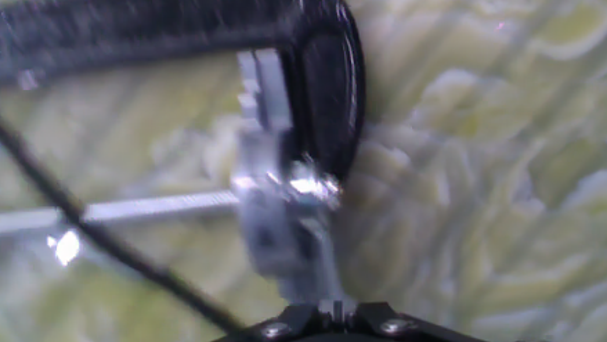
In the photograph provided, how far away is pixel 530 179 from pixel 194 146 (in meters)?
0.20

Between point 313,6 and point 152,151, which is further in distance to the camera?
point 152,151

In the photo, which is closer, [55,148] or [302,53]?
[302,53]

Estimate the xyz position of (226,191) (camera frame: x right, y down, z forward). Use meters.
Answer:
(-0.045, 0.012, 0.373)

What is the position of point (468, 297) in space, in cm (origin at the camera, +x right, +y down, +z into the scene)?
(10.1, 7.7, 38.3)

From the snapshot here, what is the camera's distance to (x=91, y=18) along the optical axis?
35.8 centimetres

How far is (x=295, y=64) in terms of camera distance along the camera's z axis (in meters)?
0.34

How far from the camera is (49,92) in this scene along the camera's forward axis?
38.1 centimetres

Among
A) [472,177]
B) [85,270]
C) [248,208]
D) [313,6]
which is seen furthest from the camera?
[85,270]

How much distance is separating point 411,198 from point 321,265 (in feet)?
0.25

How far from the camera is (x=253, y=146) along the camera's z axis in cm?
30.5

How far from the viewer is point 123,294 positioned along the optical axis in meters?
0.41

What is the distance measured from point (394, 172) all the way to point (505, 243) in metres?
0.08

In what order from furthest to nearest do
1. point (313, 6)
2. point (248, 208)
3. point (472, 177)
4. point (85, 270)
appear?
1. point (85, 270)
2. point (472, 177)
3. point (313, 6)
4. point (248, 208)

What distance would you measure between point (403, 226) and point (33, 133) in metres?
0.23

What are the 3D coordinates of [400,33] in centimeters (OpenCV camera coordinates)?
(5.6, -7.9, 35.3)

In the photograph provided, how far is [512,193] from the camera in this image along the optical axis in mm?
366

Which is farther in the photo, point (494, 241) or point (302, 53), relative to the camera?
point (494, 241)

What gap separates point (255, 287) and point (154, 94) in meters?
0.13

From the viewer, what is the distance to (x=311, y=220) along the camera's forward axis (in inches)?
12.22

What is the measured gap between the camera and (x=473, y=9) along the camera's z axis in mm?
346

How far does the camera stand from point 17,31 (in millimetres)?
364

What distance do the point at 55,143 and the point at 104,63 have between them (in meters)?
0.06
